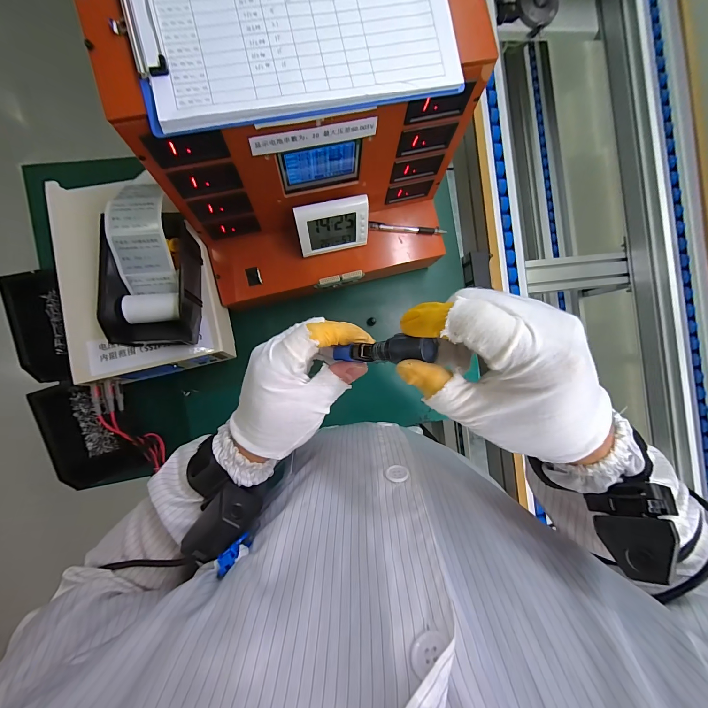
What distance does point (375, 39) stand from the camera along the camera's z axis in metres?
0.307

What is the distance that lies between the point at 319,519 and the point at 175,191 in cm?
41.7

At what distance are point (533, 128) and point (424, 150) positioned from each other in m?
0.968

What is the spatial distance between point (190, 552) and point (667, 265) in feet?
3.415

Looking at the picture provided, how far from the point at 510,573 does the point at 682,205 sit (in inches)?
37.66

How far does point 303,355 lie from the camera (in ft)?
0.700

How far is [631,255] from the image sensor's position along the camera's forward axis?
2.549ft

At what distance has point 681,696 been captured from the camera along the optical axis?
5.49 inches

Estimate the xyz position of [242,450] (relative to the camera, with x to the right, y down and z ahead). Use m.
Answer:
(-0.089, 0.076, 0.242)

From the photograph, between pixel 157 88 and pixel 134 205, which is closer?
pixel 157 88

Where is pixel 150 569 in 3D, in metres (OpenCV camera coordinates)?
(-0.172, 0.181, 0.258)

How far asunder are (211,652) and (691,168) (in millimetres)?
1138

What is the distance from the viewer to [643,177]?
734 mm

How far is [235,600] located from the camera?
0.173 m

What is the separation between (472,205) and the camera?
670 mm

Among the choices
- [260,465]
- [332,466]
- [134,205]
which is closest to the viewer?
[260,465]

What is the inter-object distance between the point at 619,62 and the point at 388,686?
1249 millimetres

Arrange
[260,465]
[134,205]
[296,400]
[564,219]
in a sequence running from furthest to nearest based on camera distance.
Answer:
[564,219], [134,205], [260,465], [296,400]

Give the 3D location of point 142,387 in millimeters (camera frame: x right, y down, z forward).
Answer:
(-378, 60, 545)

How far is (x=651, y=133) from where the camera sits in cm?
70.9

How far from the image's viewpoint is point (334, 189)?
466mm

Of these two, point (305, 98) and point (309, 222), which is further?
point (309, 222)
